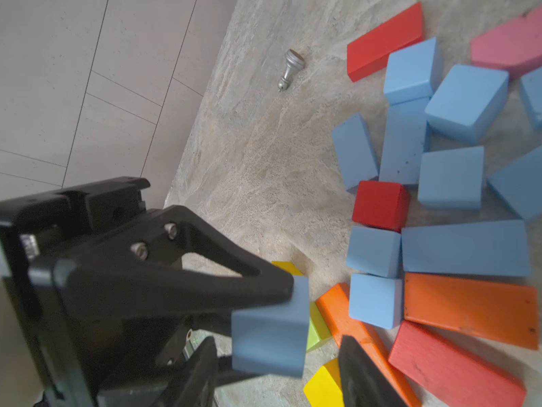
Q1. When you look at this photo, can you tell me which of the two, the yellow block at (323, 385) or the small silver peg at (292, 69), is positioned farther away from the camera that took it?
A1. My answer is the small silver peg.

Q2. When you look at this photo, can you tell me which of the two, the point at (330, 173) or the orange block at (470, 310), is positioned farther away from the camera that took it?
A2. My answer is the point at (330, 173).

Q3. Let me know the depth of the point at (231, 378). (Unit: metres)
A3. I'd estimate 0.092 metres.

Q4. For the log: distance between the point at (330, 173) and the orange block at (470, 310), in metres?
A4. roughly 0.149 metres

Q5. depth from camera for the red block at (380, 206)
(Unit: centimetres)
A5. Maybe 16.3 centimetres.

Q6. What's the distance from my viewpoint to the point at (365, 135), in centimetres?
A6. About 19.9 centimetres from the camera.

